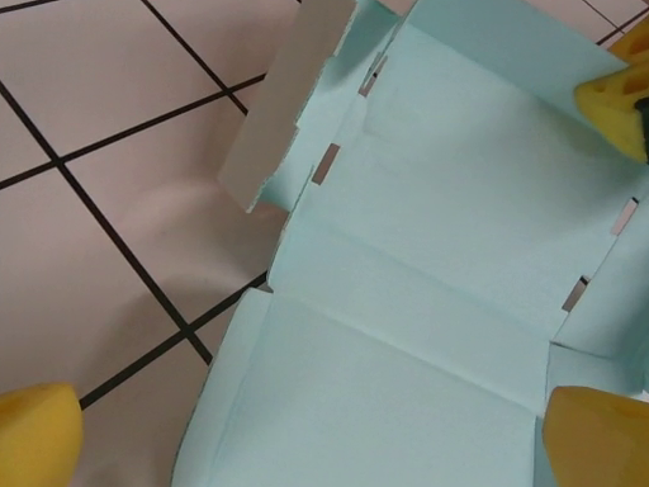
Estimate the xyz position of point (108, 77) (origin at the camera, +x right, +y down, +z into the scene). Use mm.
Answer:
(-114, -87, 256)

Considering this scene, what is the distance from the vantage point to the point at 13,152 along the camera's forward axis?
0.719ft

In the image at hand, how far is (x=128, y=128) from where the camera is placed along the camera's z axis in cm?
24.6

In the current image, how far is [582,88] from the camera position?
0.213 metres

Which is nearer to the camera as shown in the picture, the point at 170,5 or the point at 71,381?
the point at 71,381

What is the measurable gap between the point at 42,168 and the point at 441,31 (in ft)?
0.616

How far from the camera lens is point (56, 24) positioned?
0.856ft

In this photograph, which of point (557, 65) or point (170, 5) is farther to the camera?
point (170, 5)

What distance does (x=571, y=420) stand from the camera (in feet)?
0.292

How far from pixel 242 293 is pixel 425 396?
0.094 m

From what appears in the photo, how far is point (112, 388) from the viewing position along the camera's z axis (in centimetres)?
18.8

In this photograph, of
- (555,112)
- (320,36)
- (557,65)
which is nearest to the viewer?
(320,36)

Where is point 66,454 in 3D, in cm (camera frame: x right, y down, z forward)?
(-4.7, 3.8, 8.9)

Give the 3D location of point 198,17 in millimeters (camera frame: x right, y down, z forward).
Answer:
(-78, -139, 300)

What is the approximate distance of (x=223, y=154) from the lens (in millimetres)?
257

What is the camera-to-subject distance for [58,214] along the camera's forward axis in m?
0.213

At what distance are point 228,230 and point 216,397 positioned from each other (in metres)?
0.078

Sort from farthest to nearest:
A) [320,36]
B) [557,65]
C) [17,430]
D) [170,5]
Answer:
1. [170,5]
2. [557,65]
3. [320,36]
4. [17,430]

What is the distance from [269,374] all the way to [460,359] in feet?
0.310

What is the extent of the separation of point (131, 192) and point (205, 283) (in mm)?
57

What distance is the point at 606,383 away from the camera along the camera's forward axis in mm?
263

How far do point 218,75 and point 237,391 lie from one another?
177 millimetres

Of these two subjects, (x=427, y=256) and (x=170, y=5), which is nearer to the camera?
(x=427, y=256)
